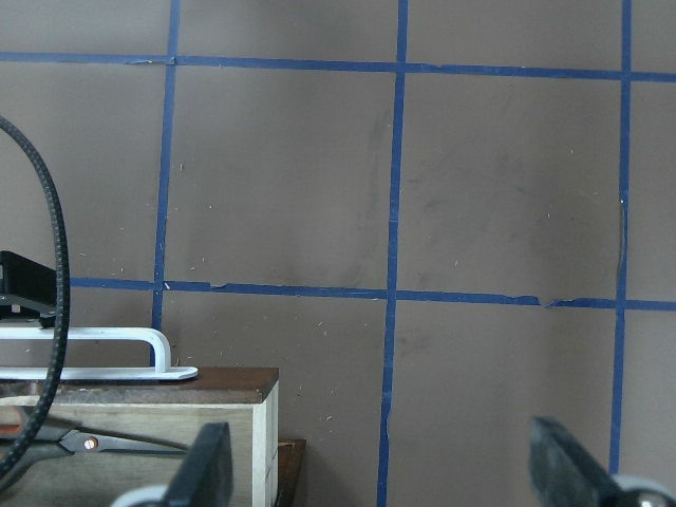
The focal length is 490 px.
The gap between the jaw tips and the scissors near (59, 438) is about 12 in.
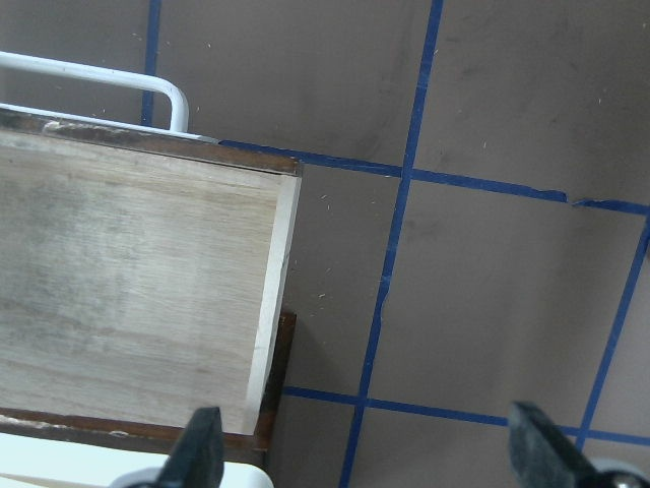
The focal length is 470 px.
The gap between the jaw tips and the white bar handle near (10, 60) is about 12 in.
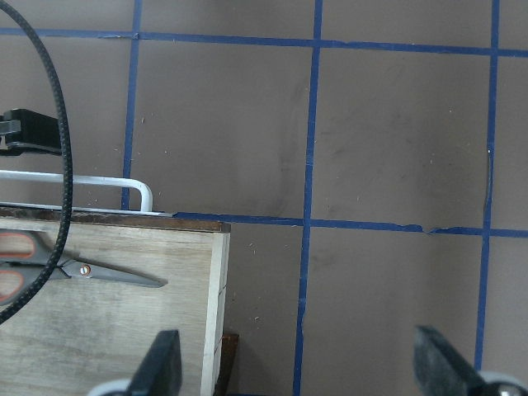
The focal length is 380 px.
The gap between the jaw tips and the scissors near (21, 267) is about 14 in.
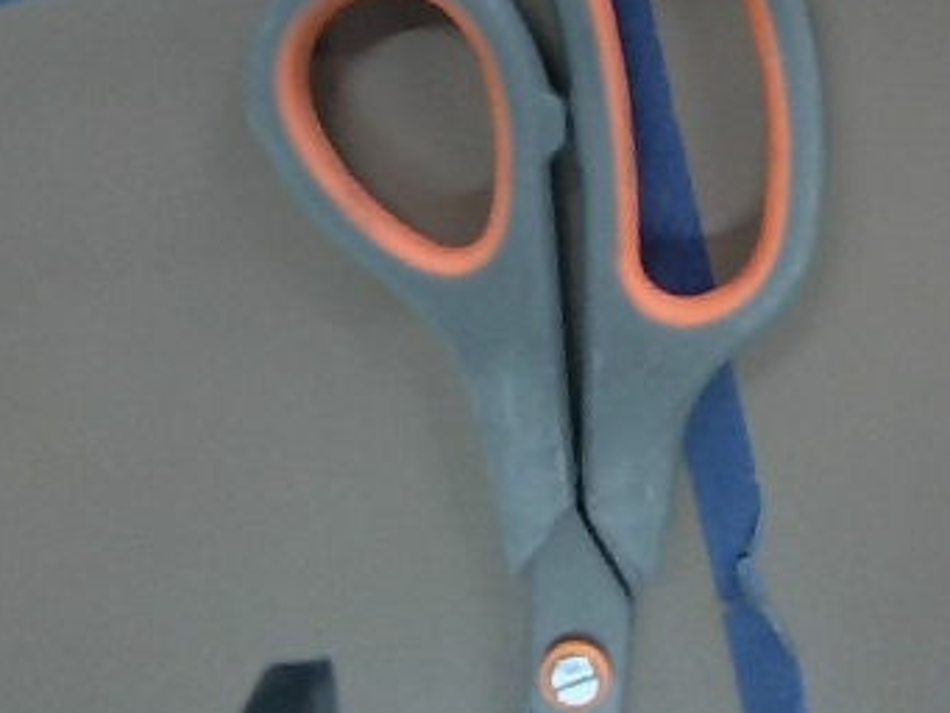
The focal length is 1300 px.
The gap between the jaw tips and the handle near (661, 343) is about 2 in.
